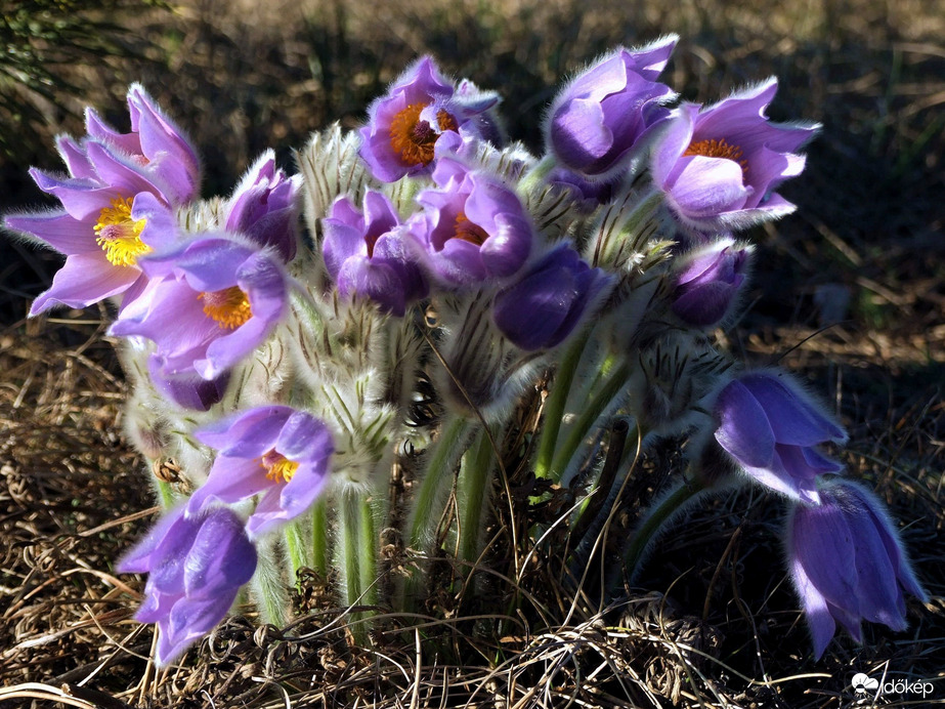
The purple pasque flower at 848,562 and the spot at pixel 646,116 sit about 5.6 inches from each other.
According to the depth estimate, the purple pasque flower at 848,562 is 16.8 inches from the camera.
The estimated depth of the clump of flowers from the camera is 16.1 inches.
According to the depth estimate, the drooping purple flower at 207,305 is 15.5 inches from the camera.
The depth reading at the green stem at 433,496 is 16.9 inches.
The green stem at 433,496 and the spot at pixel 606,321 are 2.9 inches apart.
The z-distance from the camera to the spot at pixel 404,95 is 17.1 inches.
